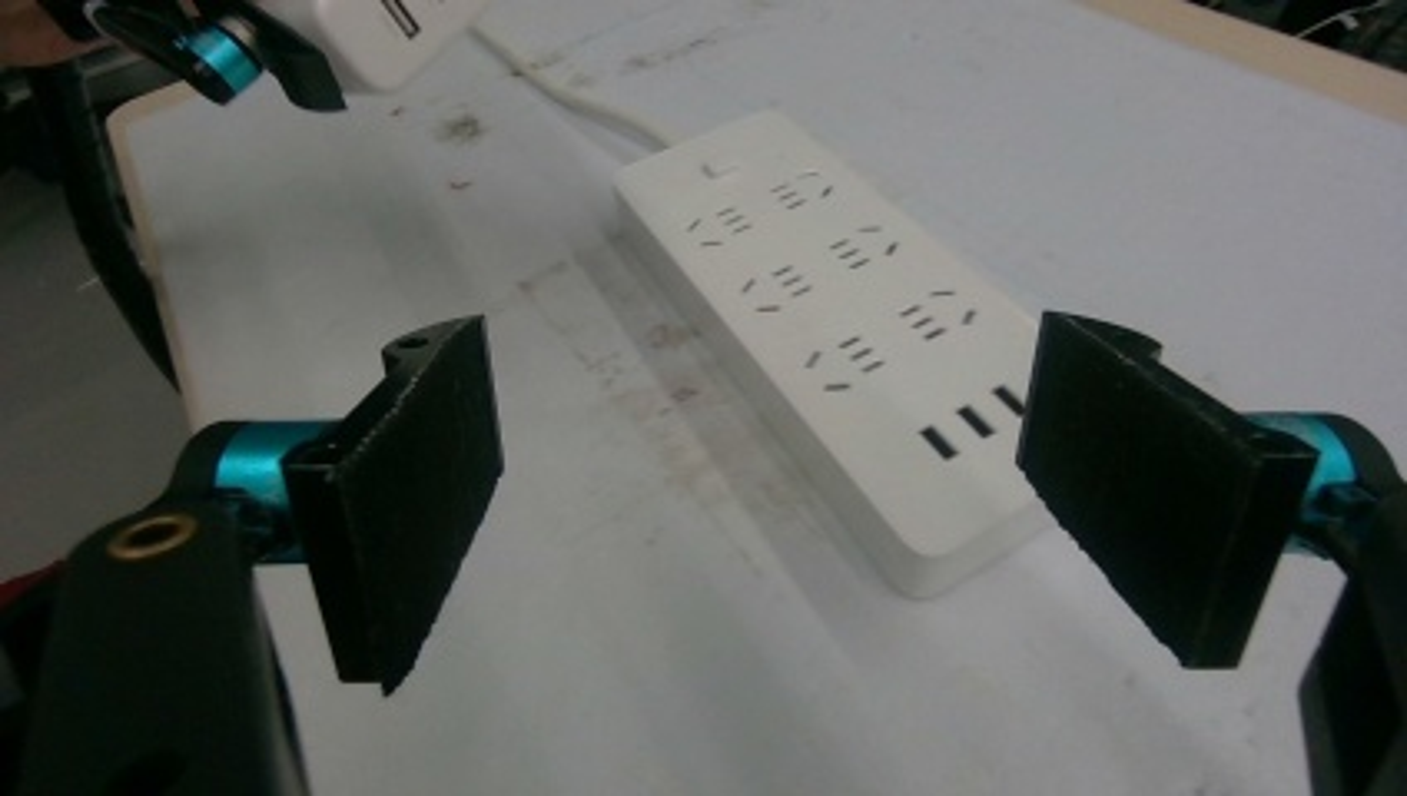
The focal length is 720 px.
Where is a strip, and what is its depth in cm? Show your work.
Pixel: (847, 323)
Edge pixels: (758, 405), (954, 257)
Size in pixels = √((954 - 758)² + (405 - 257)²) = 246 px
True size ≈ 8.9 cm
Depth = focal length × true size / size in pixels = 720 × 8.9 / 246 = 26.0 cm
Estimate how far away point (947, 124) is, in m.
0.36
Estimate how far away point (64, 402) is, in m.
1.44
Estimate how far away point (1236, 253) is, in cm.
28.6
